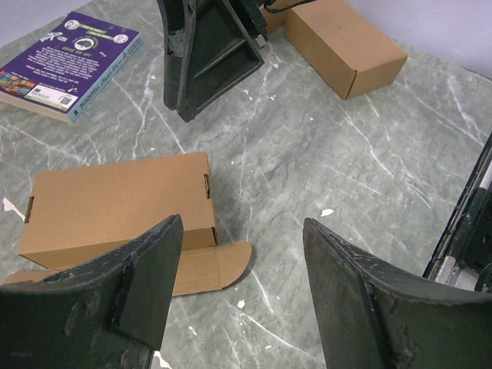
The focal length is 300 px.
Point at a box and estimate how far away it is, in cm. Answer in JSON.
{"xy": [356, 59], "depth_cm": 41.7}
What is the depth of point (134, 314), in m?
0.10
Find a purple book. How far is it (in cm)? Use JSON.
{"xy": [55, 78], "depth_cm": 43.3}
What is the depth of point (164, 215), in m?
0.29
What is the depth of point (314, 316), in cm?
29.6
